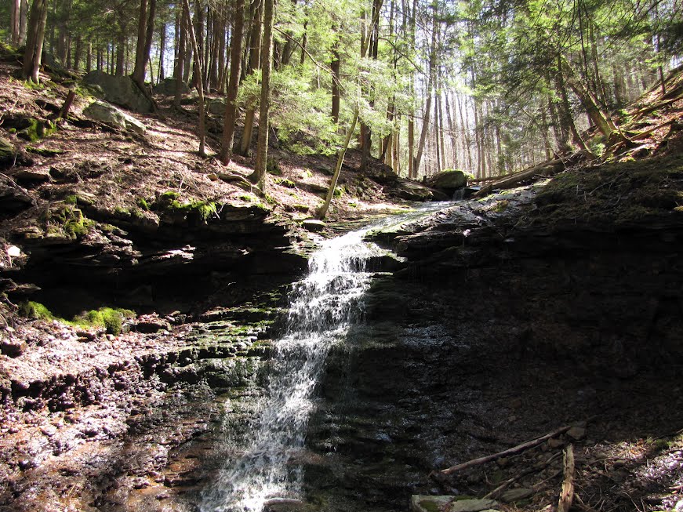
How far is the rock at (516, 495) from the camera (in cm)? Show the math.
Edge pixels: (500, 497), (537, 490)
Real size ≈ 45.7 cm
Size in pixels = √((537 − 500)² + (497 − 490)²) = 38 px
Focal length ≈ 420 px
Depth = focal length × real size / size in pixels = 420 × 45.7 / 38 = 505.1 cm
